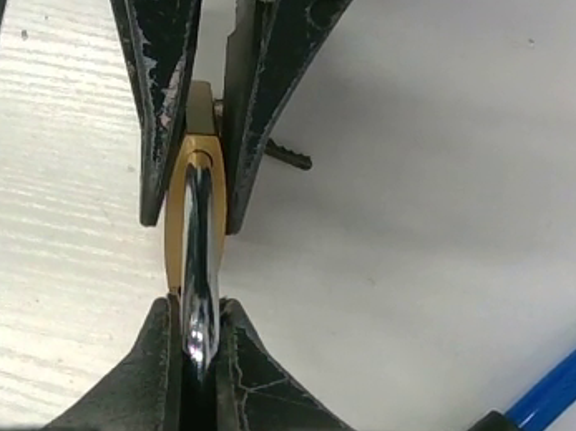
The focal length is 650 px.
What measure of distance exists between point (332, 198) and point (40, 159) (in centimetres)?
10.6

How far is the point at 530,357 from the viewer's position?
0.238 meters

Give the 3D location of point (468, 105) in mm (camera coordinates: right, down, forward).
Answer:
(64, -40, 244)

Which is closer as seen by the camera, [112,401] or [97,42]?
[112,401]

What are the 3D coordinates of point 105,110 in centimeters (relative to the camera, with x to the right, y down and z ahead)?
(-6.6, -3.8, 23.0)

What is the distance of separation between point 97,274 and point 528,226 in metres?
0.155

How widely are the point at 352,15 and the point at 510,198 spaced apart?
87 millimetres

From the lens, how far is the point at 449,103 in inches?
9.57

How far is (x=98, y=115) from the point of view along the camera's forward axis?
23.0cm

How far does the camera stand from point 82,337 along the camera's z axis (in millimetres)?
222

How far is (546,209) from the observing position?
24.3 cm

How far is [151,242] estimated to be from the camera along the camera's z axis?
0.747 feet

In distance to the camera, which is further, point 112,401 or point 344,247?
point 344,247

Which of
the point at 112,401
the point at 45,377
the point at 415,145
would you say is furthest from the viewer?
the point at 415,145

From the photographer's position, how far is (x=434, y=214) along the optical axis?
239 millimetres

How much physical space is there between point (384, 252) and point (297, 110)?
60 millimetres

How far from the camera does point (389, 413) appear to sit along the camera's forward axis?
0.231 metres

